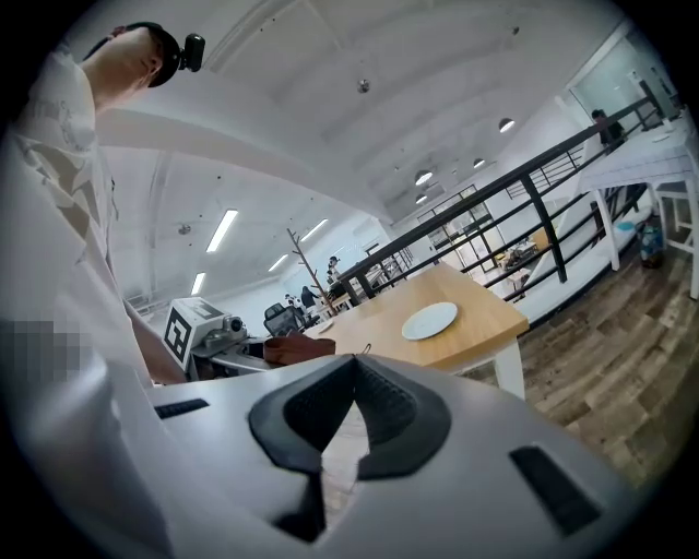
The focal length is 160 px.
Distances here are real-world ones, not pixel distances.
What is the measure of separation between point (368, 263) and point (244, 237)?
14.759ft

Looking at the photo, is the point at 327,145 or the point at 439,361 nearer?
the point at 439,361

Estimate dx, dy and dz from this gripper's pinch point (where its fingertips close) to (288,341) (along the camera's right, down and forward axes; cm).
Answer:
(-6.6, 2.2, 7.0)

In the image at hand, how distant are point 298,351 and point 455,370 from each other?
0.284 m

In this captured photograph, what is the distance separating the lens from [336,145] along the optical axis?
9.950 feet

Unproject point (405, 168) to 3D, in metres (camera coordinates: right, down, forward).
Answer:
(1.775, -3.569, 4.759)

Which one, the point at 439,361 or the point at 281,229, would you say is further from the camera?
the point at 281,229

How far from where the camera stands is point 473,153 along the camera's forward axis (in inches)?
179.62

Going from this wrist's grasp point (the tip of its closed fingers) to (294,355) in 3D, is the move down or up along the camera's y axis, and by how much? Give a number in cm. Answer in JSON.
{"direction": "down", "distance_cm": 3.4}

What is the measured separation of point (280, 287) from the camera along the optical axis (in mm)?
6216

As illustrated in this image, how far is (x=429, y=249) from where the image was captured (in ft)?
22.129

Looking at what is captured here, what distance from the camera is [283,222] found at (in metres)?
4.706

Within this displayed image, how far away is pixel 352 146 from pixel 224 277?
5.842 meters

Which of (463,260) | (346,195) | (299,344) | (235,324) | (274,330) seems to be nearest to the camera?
(299,344)

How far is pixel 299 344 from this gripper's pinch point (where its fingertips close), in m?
0.092

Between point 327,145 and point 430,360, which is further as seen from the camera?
point 327,145

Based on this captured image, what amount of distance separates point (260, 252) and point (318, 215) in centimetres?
245.2

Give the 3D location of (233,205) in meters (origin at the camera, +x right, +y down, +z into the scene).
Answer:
(-2.608, -1.553, 3.007)

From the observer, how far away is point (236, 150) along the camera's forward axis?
0.849m

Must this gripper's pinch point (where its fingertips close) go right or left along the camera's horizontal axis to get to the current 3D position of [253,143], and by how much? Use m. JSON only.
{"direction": "left", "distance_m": 0.708}

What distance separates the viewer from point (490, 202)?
5273 mm

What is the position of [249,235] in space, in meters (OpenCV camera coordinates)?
(-2.944, -1.185, 4.235)

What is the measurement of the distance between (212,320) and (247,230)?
4.866 m

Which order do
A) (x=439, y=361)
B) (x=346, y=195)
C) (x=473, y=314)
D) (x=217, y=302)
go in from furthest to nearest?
(x=217, y=302), (x=346, y=195), (x=473, y=314), (x=439, y=361)

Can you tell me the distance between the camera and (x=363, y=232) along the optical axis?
572.9 centimetres

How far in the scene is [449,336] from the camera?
0.966ft

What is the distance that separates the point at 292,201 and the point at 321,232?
1952mm
